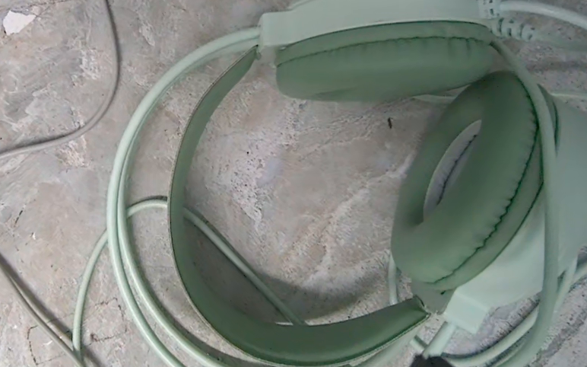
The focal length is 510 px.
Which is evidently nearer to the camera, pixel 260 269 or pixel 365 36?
pixel 365 36

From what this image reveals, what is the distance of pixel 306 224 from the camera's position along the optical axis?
1.046ft

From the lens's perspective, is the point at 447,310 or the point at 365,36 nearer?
the point at 365,36

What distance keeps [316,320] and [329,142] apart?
0.10 meters

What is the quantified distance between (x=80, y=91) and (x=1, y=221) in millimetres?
87

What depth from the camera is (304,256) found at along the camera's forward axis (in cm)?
31.7

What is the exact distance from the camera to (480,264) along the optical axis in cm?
24.6

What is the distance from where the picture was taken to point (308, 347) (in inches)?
10.94

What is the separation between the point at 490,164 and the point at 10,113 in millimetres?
253

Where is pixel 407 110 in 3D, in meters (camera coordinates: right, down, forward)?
(0.065, -0.043, 0.336)

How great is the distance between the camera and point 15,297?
10.80 inches

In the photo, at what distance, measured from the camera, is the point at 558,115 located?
0.822 ft

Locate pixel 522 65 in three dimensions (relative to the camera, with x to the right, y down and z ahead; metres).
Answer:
(0.097, -0.051, 0.257)

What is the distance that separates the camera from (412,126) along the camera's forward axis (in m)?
0.34

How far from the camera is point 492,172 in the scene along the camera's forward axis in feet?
0.79

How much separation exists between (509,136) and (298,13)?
9.9 cm

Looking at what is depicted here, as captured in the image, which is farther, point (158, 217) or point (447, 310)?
point (158, 217)

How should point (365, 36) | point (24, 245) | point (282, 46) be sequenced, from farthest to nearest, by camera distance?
point (24, 245), point (282, 46), point (365, 36)

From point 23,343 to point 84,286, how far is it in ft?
0.15

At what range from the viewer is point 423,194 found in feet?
0.98

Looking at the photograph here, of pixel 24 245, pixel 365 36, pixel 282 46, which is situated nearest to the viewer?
pixel 365 36

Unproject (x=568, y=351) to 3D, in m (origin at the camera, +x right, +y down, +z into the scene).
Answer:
(0.139, 0.080, 0.345)

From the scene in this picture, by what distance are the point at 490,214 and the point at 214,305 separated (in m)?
0.13
